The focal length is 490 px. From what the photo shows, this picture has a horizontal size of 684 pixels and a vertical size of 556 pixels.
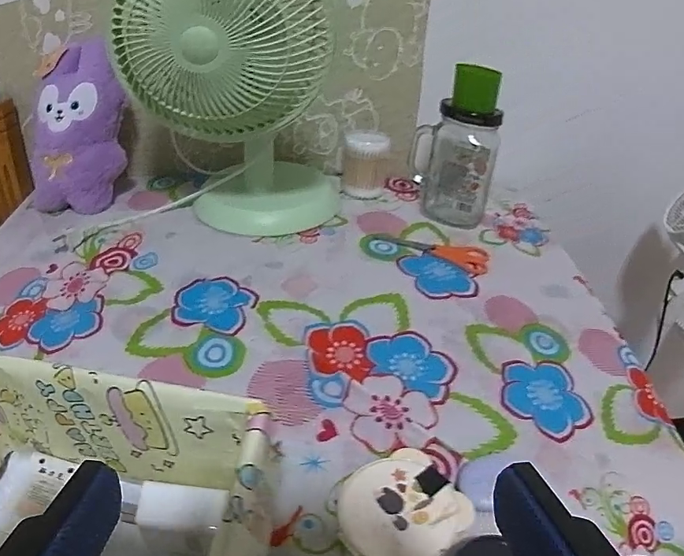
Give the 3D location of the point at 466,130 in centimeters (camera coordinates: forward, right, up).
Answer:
(50.4, 13.7, 16.3)

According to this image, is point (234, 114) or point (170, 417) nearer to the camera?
point (170, 417)

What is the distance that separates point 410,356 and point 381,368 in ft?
0.09

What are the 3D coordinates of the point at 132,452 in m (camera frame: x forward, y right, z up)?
(0.228, -0.111, -0.091)

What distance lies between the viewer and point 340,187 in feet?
2.08

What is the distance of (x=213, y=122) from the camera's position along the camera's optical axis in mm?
424

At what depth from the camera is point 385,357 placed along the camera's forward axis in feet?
1.23

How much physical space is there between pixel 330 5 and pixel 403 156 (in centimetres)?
32.6

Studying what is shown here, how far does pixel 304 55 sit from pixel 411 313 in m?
0.24

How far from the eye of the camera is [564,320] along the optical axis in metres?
0.44

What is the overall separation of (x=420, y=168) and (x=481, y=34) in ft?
0.70

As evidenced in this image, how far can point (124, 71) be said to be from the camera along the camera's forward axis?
0.41m

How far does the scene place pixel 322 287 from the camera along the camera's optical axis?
445 millimetres

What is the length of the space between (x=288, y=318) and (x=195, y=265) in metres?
0.12

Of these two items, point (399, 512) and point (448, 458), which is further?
point (448, 458)

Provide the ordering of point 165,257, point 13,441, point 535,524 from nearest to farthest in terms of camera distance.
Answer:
point 535,524, point 13,441, point 165,257

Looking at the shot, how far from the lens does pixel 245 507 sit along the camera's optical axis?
0.548ft

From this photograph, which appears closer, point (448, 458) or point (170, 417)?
point (170, 417)

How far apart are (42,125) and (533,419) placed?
614 millimetres

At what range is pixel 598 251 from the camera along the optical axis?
0.77 metres

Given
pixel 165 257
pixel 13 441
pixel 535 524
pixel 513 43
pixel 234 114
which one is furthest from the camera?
pixel 513 43

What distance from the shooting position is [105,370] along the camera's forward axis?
13.34 inches

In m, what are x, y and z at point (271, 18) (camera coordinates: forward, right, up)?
(0.349, -0.052, 0.211)
